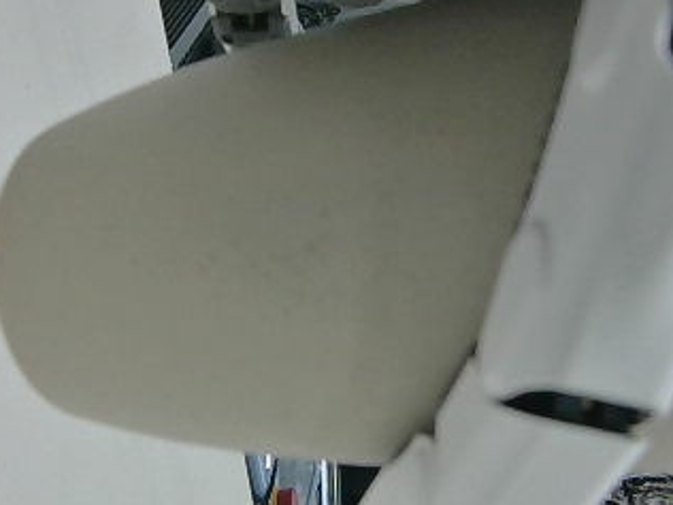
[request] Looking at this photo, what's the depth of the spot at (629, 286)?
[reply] 8.5 centimetres
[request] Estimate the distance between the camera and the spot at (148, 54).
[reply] 50.7 centimetres
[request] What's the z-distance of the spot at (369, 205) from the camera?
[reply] 11.4 centimetres
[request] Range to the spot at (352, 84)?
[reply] 11.9 centimetres
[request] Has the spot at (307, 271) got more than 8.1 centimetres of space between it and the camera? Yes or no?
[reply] yes
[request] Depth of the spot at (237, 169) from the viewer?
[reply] 12.3 centimetres
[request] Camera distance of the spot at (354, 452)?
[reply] 12.5 centimetres
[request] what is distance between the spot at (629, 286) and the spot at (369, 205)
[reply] 3.7 centimetres
